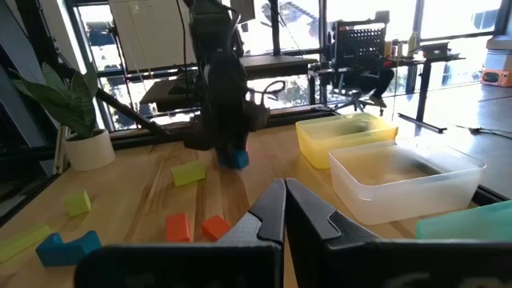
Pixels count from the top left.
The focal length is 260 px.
[request] fingertip offset to the teal bin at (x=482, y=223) in gripper frame?
[reply] 22.4 centimetres to the right, 11.8 centimetres down, 12.9 centimetres forward
